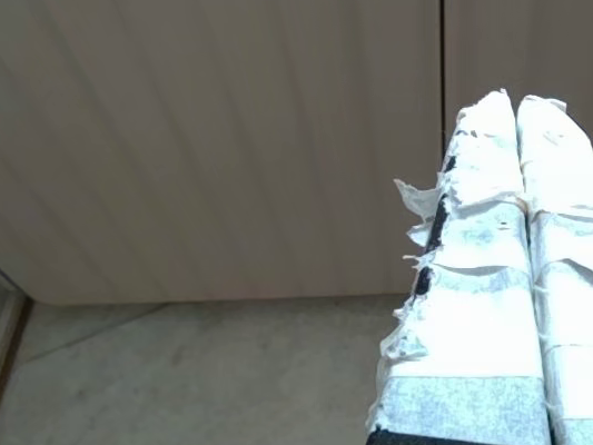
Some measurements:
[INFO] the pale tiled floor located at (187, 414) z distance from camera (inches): 31.3
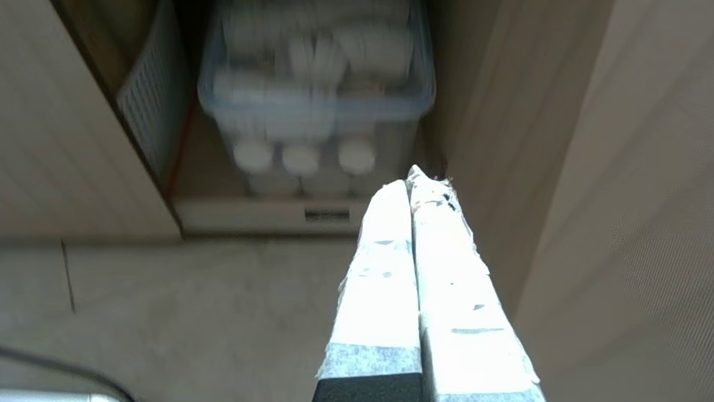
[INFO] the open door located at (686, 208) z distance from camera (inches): 9.0
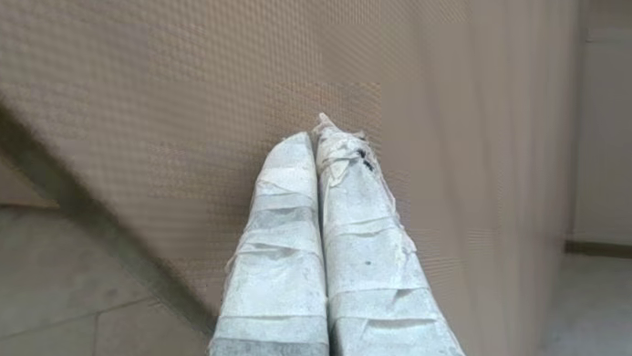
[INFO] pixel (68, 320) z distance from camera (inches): 41.3
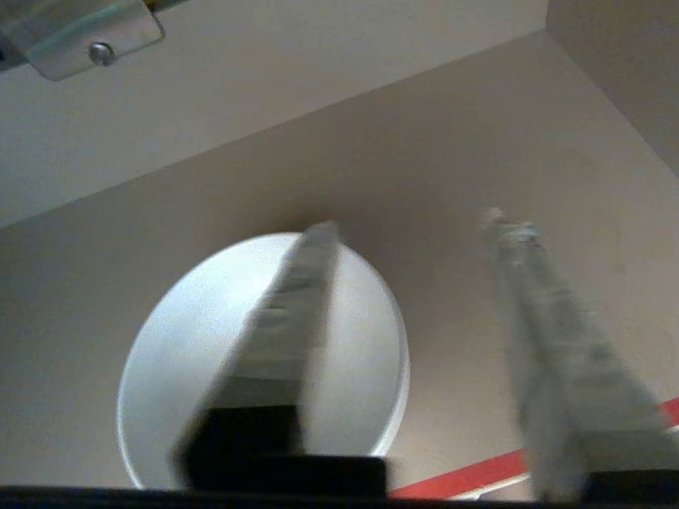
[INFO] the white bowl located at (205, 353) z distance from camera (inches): 9.0
